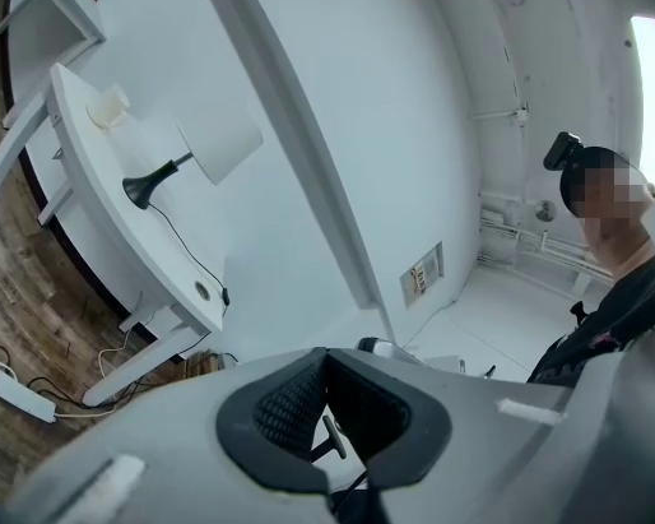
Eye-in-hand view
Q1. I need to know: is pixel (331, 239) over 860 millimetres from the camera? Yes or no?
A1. yes

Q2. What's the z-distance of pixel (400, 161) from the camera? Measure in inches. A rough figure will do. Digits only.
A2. 41

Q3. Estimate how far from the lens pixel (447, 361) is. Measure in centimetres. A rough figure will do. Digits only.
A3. 20

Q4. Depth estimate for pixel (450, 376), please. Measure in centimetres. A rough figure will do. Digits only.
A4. 7

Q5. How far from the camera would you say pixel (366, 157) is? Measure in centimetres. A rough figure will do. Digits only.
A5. 94

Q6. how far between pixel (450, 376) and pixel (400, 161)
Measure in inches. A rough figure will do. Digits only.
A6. 49

